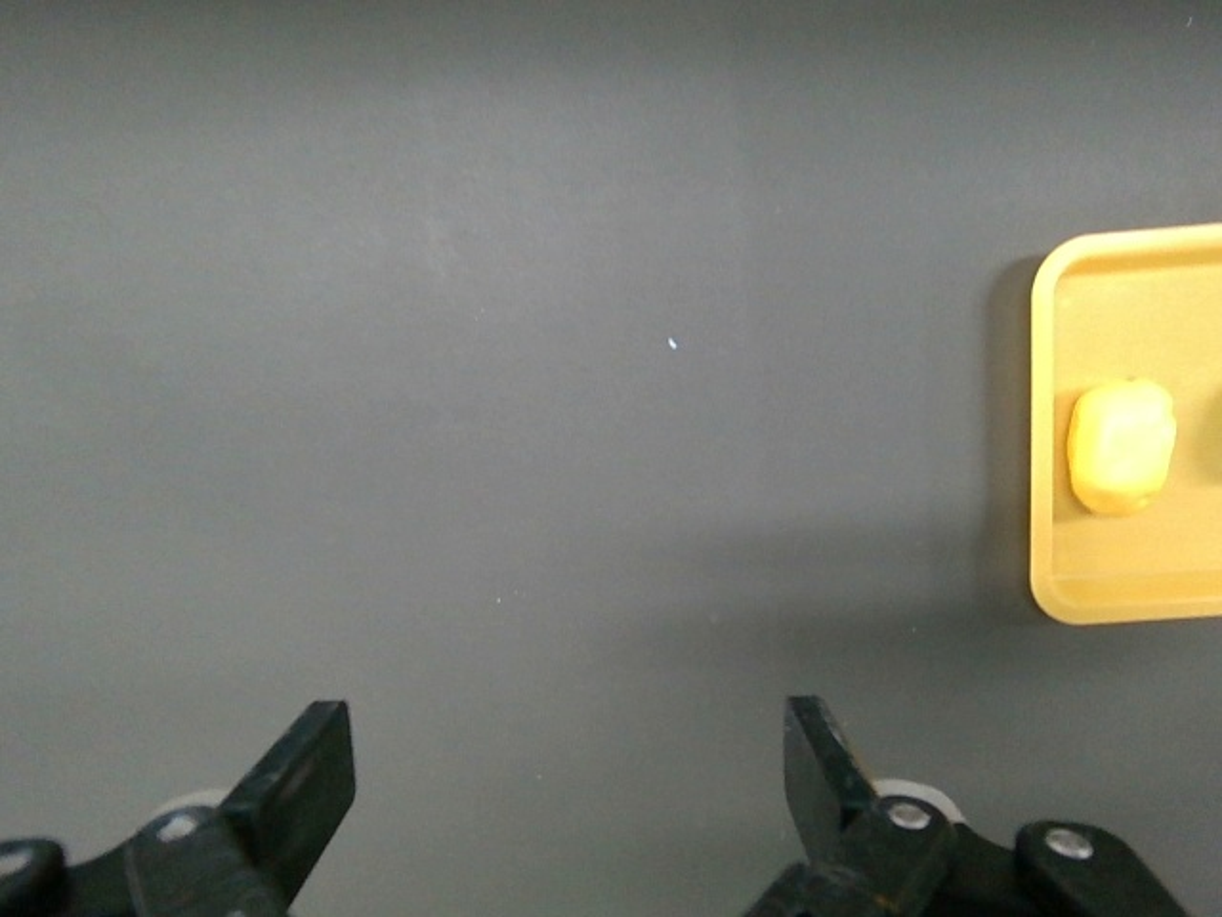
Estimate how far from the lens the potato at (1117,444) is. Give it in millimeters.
Roughly 477mm.

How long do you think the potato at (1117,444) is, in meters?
I'd put the potato at (1117,444) at 0.090m.

